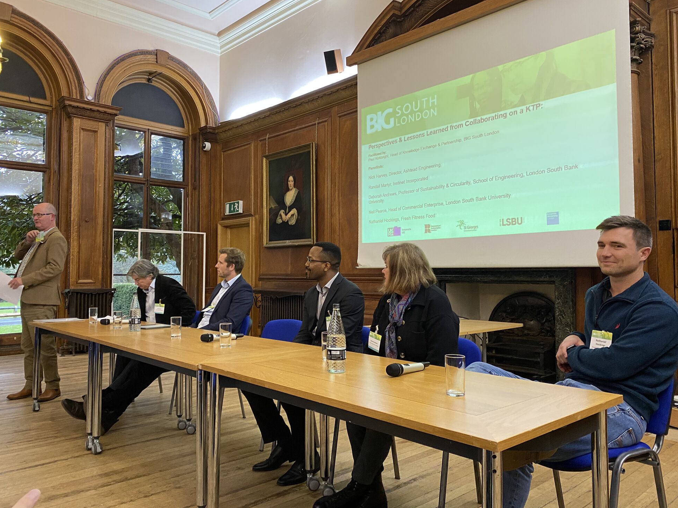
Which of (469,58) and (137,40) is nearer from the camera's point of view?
(469,58)

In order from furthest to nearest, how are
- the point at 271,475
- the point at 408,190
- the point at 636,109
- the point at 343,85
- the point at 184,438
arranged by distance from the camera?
the point at 343,85 → the point at 408,190 → the point at 636,109 → the point at 184,438 → the point at 271,475

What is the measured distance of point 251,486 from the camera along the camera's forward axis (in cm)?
272

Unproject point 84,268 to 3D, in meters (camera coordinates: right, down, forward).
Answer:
(-3.66, 0.21, 7.55)

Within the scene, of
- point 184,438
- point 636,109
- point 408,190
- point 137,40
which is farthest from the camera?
point 137,40

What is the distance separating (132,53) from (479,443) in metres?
8.50

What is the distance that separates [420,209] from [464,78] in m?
1.32

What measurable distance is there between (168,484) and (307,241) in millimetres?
4740

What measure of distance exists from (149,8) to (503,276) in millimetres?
6840

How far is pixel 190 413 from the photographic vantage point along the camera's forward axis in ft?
12.4

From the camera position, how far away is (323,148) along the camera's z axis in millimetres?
7132

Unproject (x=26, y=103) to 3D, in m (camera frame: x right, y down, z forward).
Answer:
(-4.44, -2.13, 7.41)

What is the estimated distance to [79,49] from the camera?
7623 millimetres

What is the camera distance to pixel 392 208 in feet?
18.6

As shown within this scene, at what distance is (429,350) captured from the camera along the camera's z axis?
8.02 ft

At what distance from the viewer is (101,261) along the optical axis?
772cm

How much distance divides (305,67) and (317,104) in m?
0.79

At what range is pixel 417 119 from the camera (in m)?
5.45

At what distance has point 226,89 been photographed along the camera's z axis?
9.08 meters

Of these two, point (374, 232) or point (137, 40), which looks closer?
point (374, 232)

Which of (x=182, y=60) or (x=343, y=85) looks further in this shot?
(x=182, y=60)

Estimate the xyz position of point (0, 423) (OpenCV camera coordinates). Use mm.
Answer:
(-2466, 1235, 3816)

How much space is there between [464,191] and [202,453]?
350cm
